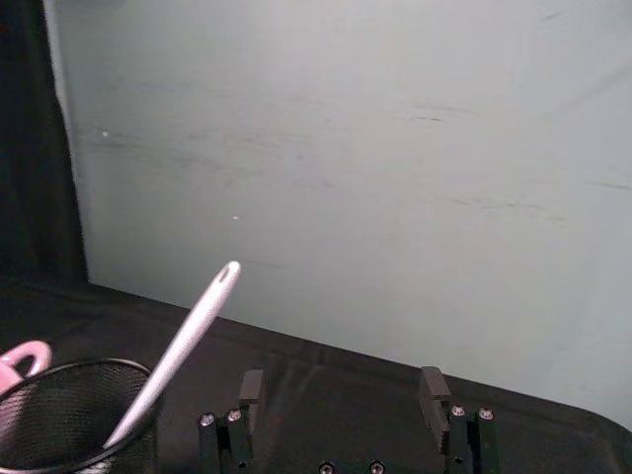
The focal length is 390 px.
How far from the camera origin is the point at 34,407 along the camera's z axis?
23.2 cm

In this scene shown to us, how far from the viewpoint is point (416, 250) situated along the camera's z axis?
2.320 feet

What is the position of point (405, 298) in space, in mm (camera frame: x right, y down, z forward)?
(171, 116, 741)

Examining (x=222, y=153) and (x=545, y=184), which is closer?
(x=545, y=184)

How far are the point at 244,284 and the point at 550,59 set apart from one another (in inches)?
26.59

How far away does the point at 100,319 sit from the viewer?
0.48m

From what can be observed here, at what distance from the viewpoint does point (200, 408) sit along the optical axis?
36.4 cm

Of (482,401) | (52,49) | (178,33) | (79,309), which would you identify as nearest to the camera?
(482,401)

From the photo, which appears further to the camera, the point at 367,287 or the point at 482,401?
the point at 367,287

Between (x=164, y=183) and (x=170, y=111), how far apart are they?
0.495 ft

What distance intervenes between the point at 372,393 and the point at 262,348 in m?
0.14

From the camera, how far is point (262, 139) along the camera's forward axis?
73.5 cm

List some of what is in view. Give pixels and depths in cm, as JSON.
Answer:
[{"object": "spoon handle", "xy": [189, 341], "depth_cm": 23.7}]

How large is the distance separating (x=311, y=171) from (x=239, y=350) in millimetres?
386

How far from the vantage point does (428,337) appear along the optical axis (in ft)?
2.46

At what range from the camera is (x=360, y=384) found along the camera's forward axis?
0.40m

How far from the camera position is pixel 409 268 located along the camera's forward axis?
2.366ft

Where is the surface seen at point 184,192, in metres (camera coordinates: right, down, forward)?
(-0.277, -0.097, 0.819)
